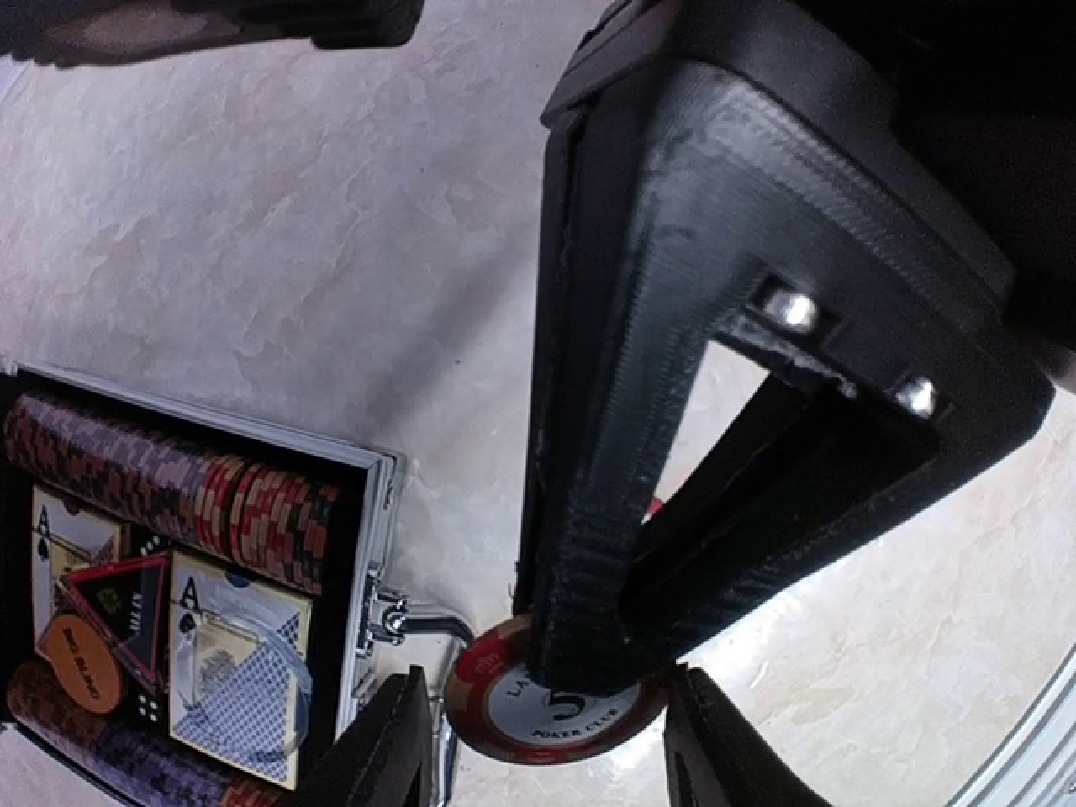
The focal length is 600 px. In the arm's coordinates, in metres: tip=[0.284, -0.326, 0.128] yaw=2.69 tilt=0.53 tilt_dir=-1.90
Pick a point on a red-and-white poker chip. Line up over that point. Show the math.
Red-and-white poker chip: at (506, 715)
Going straight down, the gripper lands at: (547, 698)
Offset right in the image ≈ -0.007 m
Offset up in the image ≈ -0.002 m
Image right, in the arm's axes = (cos(yaw), sin(yaw)) = (cos(2.69), sin(2.69)) = (-0.900, 0.436)
Image up, in the arm's axes = (-sin(yaw), cos(yaw)) = (-0.436, -0.900)
Move = offset right × image right + offset up × image up = -0.007 × (-0.900, 0.436) + (-0.002) × (-0.436, -0.900) = (0.007, -0.001) m
Goal = tip + move = (0.284, -0.326) + (0.007, -0.001) = (0.291, -0.327) m
Distance to move = √(0.007² + (-0.001)²) = 0.007 m
Lined up before the move (within 0.02 m)? 0.007 < 0.02, so yes
